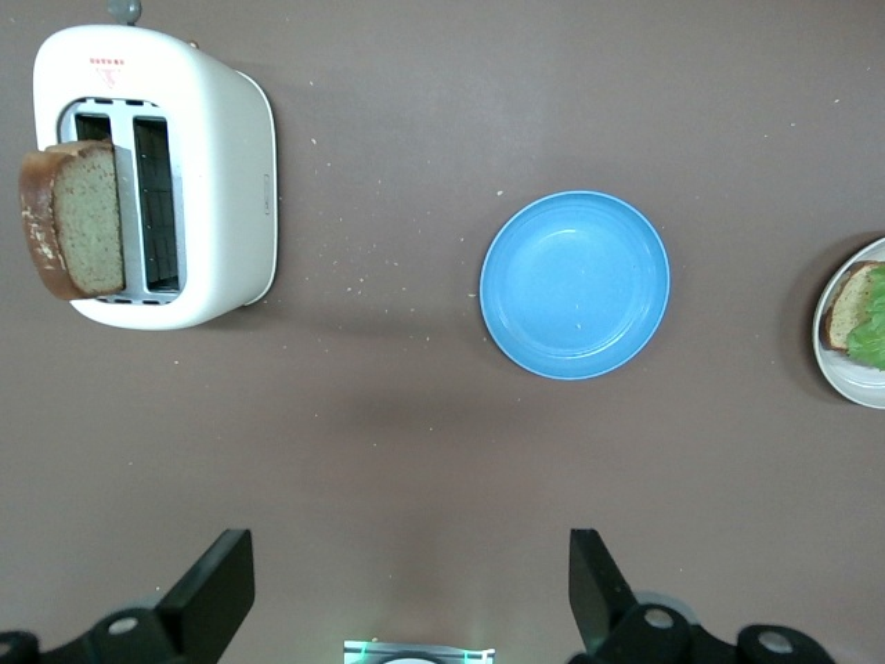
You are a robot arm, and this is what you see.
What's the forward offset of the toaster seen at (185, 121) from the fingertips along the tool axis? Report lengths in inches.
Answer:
Around 9.5 in.
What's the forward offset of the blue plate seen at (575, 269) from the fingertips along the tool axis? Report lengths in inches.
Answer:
Around 16.3 in.
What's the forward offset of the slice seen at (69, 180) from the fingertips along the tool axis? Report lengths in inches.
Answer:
Around 7.7 in.
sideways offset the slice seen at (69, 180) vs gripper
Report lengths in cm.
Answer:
23.6 cm left.
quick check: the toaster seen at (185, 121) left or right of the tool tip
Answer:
Left.
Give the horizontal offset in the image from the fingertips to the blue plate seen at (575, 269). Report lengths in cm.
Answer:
14.6 cm right.
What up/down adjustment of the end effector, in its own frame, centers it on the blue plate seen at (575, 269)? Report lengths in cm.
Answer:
9.9 cm up.
